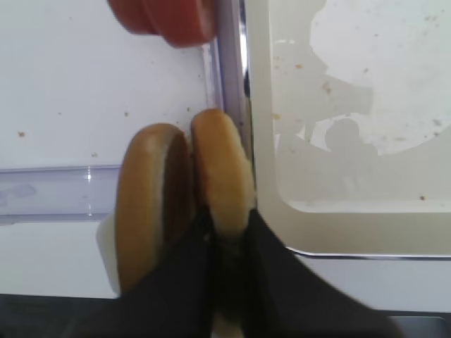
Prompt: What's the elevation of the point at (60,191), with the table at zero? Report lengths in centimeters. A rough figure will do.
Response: 0

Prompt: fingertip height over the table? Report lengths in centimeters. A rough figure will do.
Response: 7

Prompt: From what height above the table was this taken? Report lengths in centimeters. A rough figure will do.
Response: 17

